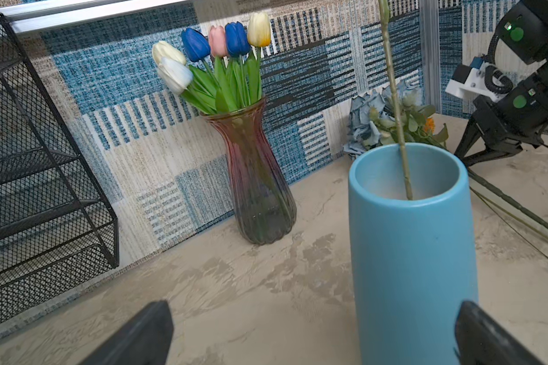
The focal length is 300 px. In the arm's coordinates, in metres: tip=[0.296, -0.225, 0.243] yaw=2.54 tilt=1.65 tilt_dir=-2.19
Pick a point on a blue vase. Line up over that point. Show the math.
Blue vase: at (413, 249)
Spot straight below the gripper: below the image
Error right in the image ≈ 0.049 m
Error up in the image ≈ 0.064 m
Image right, in the arm's axes = (cos(yaw), sin(yaw)) = (cos(2.54), sin(2.54)) = (-0.824, 0.566)
Image up, in the arm's axes = (-sin(yaw), cos(yaw)) = (-0.566, -0.824)
Move = error right * image right + error up * image up = 0.049 * (-0.824, 0.566) + 0.064 * (-0.566, -0.824) = (-0.077, -0.025) m
Target = tip + move = (0.296, -0.225) + (-0.077, -0.025) = (0.219, -0.250) m
Length of the move = sqrt((-0.077)^2 + (-0.025)^2) = 0.081 m
Lined up already (within 0.02 m)? 0.081 >= 0.02, so no
